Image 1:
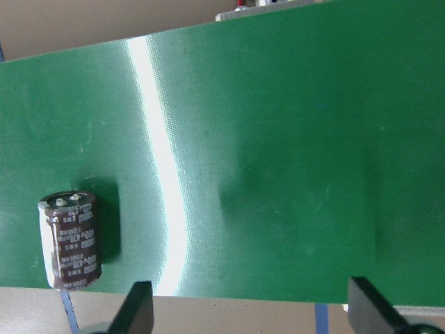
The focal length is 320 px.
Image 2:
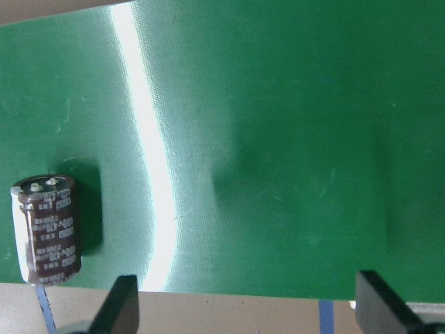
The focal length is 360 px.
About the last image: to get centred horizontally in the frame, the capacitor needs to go right.
